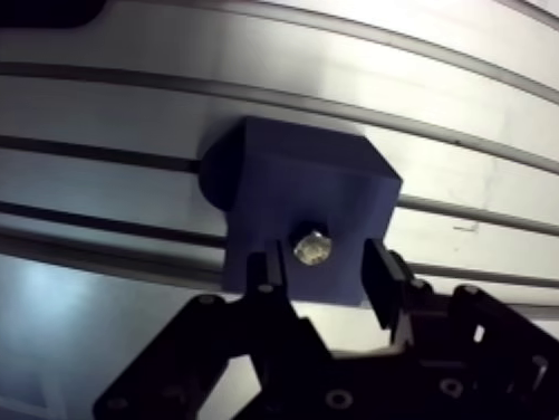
the dark blue block seen at <308, 190> camera distance ... 7.5 inches
the dark blue block seen at <308, 190> / the spot at pixel <297, 22> distance ... 4.1 inches
viewer distance to the spot at pixel <368, 86> ... 9.5 inches
